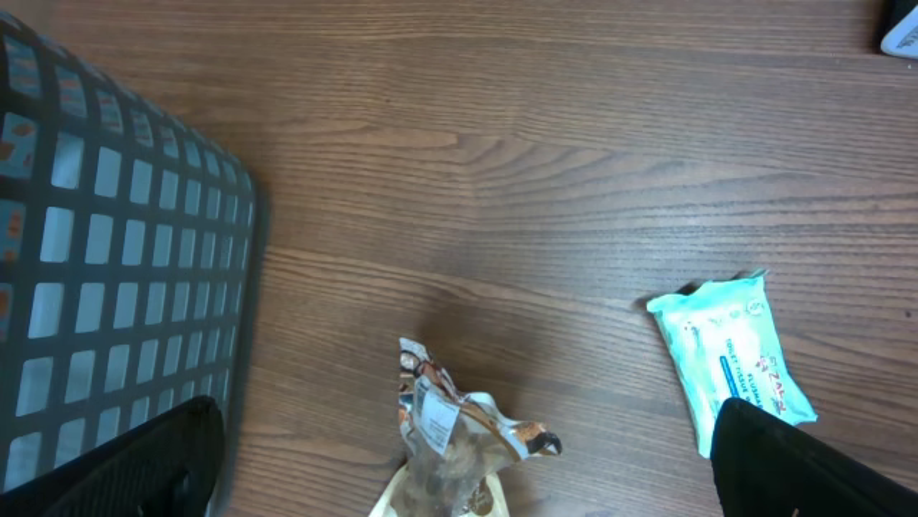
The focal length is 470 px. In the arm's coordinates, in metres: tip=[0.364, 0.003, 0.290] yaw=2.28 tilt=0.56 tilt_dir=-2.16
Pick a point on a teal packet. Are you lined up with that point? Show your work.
Teal packet: pixel (715, 322)
Going straight down, the gripper lands at: (518, 332)
Gap right in the image ≈ 0.139 m
Gap up in the image ≈ 0.013 m
Image right, in the arm's axes = (cos(yaw), sin(yaw)) = (cos(2.28), sin(2.28)) = (-0.651, 0.759)
Image up, in the arm's axes = (-sin(yaw), cos(yaw)) = (-0.759, -0.651)
Move = gap right × image right + gap up × image up = 0.139 × (-0.651, 0.759) + 0.013 × (-0.759, -0.651) = (-0.100, 0.097) m
Target = tip + move = (0.364, 0.003) + (-0.100, 0.097) = (0.264, 0.100) m
Distance to move = √((-0.100)² + 0.097²) = 0.139 m
Lined up (within 0.02 m)? 0.139 ≥ 0.02, so no
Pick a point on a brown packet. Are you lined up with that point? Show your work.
Brown packet: pixel (466, 443)
Going straight down, the gripper lands at: (518, 332)
Gap right in the image ≈ -0.031 m
Gap up in the image ≈ -0.070 m
Image right, in the arm's axes = (cos(yaw), sin(yaw)) = (cos(2.28), sin(2.28)) = (-0.651, 0.759)
Image up, in the arm's axes = (-sin(yaw), cos(yaw)) = (-0.759, -0.651)
Move = gap right × image right + gap up × image up = -0.031 × (-0.651, 0.759) + (-0.070) × (-0.759, -0.651) = (0.073, 0.022) m
Target = tip + move = (0.364, 0.003) + (0.073, 0.022) = (0.437, 0.025) m
Distance to move = √(0.073² + 0.022²) = 0.076 m
Lined up (within 0.02 m)? 0.076 ≥ 0.02, so no
